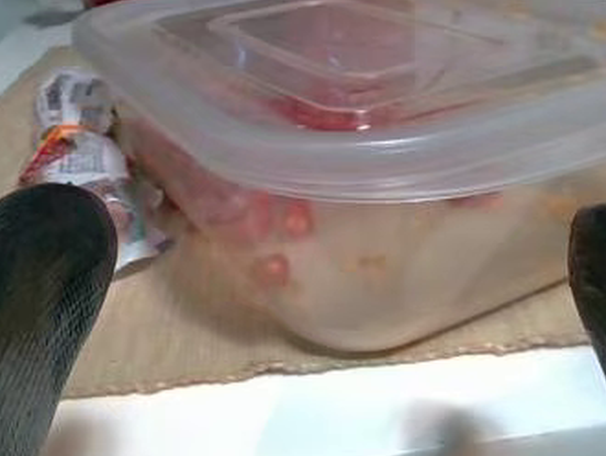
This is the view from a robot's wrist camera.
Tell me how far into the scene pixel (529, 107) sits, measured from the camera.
142 millimetres

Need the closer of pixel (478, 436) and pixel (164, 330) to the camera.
pixel (478, 436)

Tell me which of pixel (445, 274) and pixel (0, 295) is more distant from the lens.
pixel (445, 274)

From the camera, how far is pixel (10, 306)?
72 millimetres

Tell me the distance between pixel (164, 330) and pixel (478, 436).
76 millimetres

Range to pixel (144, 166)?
224 millimetres

